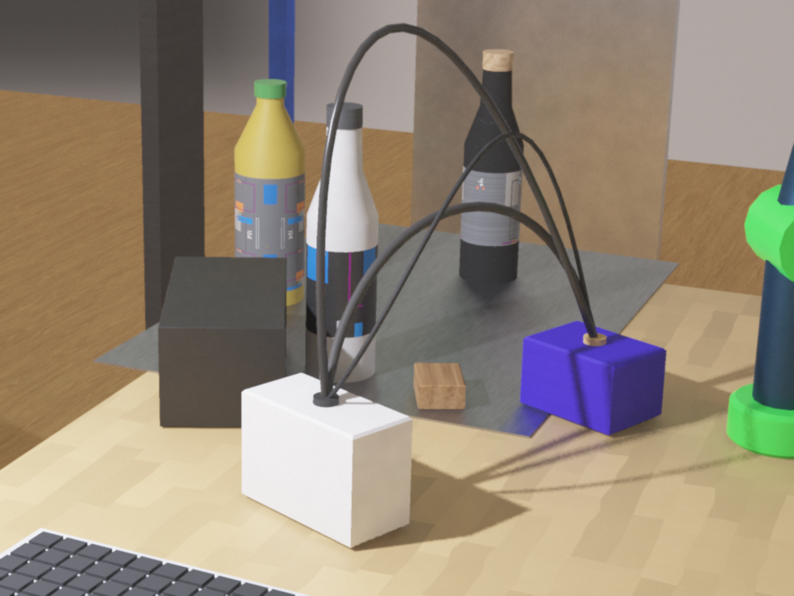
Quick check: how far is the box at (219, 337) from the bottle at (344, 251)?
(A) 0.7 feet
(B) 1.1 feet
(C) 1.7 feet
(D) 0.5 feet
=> D
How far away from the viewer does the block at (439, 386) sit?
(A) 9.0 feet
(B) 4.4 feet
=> B
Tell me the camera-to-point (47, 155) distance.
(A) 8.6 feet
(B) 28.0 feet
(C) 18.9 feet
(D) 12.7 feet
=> C
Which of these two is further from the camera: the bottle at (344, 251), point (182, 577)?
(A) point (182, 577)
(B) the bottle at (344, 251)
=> B
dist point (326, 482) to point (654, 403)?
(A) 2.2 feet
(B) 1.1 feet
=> B
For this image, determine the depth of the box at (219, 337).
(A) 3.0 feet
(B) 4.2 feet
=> B
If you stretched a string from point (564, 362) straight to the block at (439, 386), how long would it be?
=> 0.3 feet.
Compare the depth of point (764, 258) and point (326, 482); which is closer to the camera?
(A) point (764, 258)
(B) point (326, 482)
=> B
